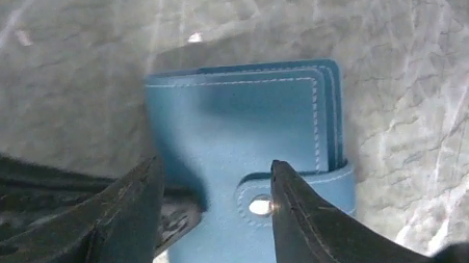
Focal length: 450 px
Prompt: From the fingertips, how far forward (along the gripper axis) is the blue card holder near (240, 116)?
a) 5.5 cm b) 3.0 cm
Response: b

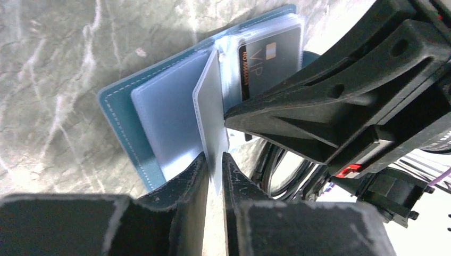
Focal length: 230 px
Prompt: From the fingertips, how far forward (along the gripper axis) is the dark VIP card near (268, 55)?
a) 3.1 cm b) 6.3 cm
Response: b

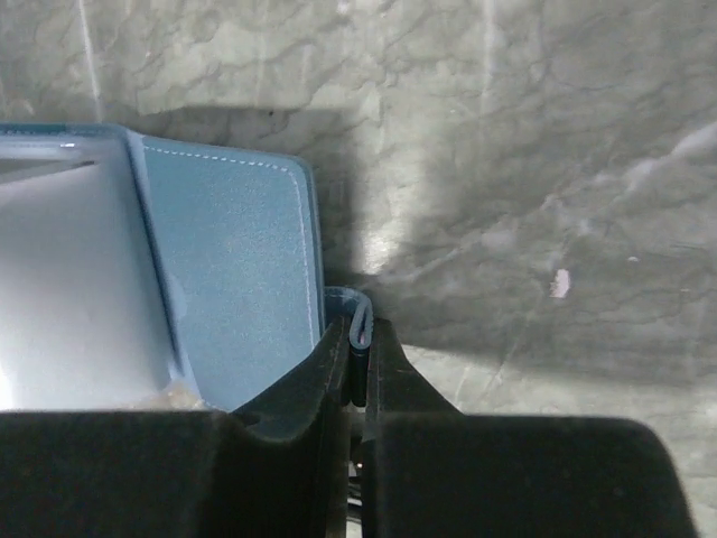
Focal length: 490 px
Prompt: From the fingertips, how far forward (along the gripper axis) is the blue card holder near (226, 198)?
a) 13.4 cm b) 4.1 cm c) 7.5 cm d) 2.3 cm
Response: d

